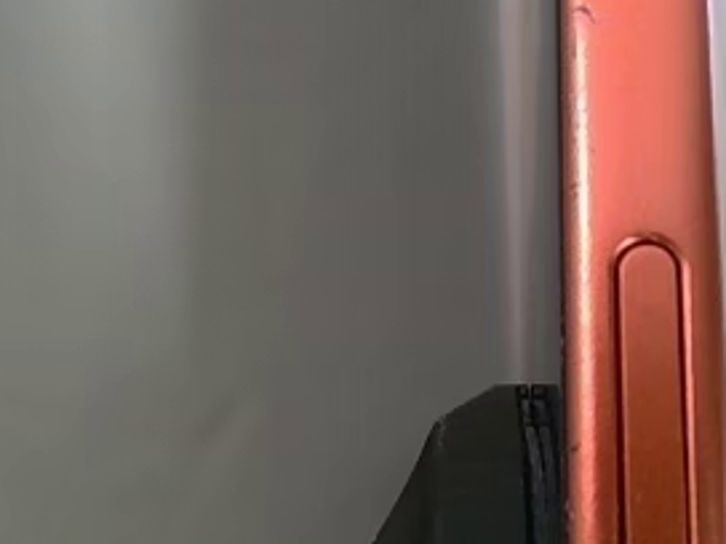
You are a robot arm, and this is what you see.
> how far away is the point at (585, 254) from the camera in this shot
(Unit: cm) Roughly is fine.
6
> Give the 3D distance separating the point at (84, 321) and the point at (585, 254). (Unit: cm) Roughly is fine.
5
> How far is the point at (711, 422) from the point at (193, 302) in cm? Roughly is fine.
5
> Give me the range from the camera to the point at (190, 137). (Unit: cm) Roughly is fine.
10
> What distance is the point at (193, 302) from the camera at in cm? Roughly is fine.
10
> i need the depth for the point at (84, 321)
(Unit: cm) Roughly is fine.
9
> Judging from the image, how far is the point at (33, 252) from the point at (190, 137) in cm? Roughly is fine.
2
